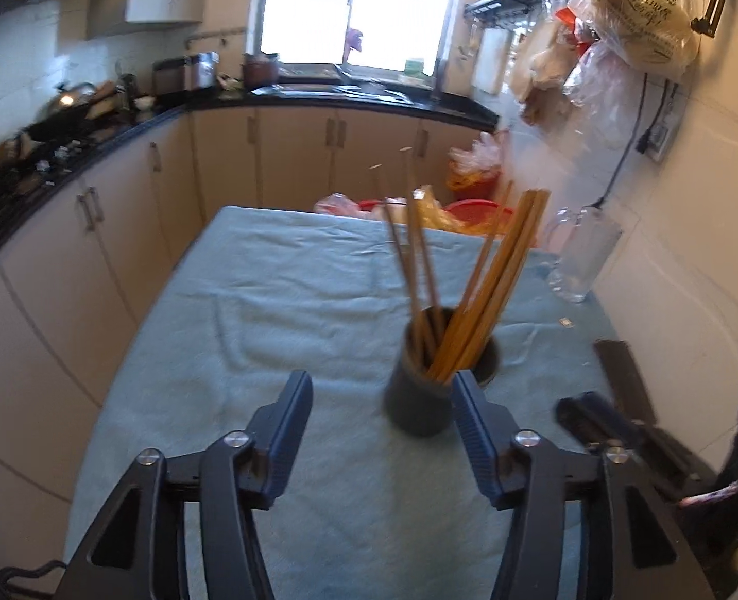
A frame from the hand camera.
lens-to-pixel (447, 487) distance: 24.4 centimeters
far object pixel (296, 104) vs pixel (330, 519): pixel (296, 104)
pixel (340, 54) depth from viewpoint: 146.9 centimeters
pixel (346, 67) depth: 141.4 centimeters
pixel (358, 278) distance to camera: 43.1 centimeters
